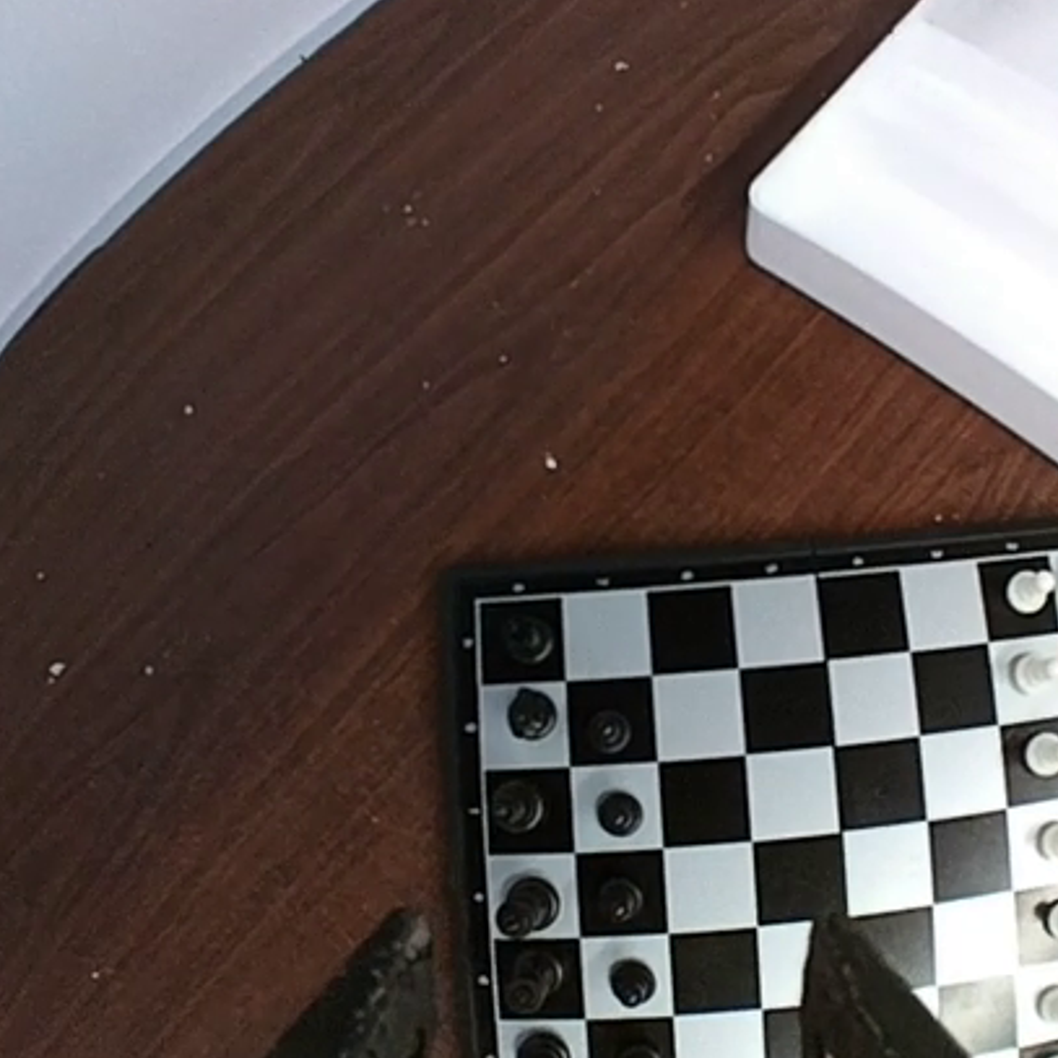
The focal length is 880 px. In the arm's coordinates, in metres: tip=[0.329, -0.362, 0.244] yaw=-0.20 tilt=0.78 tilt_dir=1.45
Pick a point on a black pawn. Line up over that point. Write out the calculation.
Black pawn: pixel (619, 812)
Spot straight below the gripper: (666, 858)
Gap right in the image ≈ -0.016 m
Gap up in the image ≈ 0.017 m
Image right, in the arm's axes = (cos(yaw), sin(yaw)) = (cos(-0.20), sin(-0.20)) = (0.980, -0.199)
Image up, in the arm's axes = (-sin(yaw), cos(yaw)) = (0.199, 0.980)
Move = gap right * image right + gap up * image up = -0.016 * (0.980, -0.199) + 0.017 * (0.199, 0.980) = (-0.012, 0.020) m
Target = tip + move = (0.329, -0.362) + (-0.012, 0.020) = (0.317, -0.342) m
Length of the move = sqrt((-0.012)^2 + 0.020^2) = 0.023 m
Already lined up (within 0.02 m)? 0.023 >= 0.02, so no
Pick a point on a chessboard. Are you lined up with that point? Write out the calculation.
Chessboard: pixel (718, 749)
Spot straight below the gripper: (666, 858)
Gap right in the image ≈ 0.020 m
Gap up in the image ≈ 0.040 m
Image right, in the arm's axes = (cos(yaw), sin(yaw)) = (cos(-0.20), sin(-0.20)) = (0.980, -0.199)
Image up, in the arm's axes = (-sin(yaw), cos(yaw)) = (0.199, 0.980)
Move = gap right * image right + gap up * image up = 0.020 * (0.980, -0.199) + 0.040 * (0.199, 0.980) = (0.028, 0.035) m
Target = tip + move = (0.329, -0.362) + (0.028, 0.035) = (0.357, -0.327) m
Length of the move = sqrt(0.028^2 + 0.035^2) = 0.045 m
Lined up (within 0.02 m)? 0.045 >= 0.02, so no
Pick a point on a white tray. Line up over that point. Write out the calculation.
White tray: pixel (1046, 196)
Spot straight below the gripper: (666, 858)
Gap right in the image ≈ 0.195 m
Gap up in the image ≈ 0.291 m
Image right, in the arm's axes = (cos(yaw), sin(yaw)) = (cos(-0.20), sin(-0.20)) = (0.980, -0.199)
Image up, in the arm's axes = (-sin(yaw), cos(yaw)) = (0.199, 0.980)
Move = gap right * image right + gap up * image up = 0.195 * (0.980, -0.199) + 0.291 * (0.199, 0.980) = (0.249, 0.246) m
Target = tip + move = (0.329, -0.362) + (0.249, 0.246) = (0.578, -0.116) m
Length of the move = sqrt(0.249^2 + 0.246^2) = 0.350 m
Already lined up (within 0.02 m)? 0.350 >= 0.02, so no
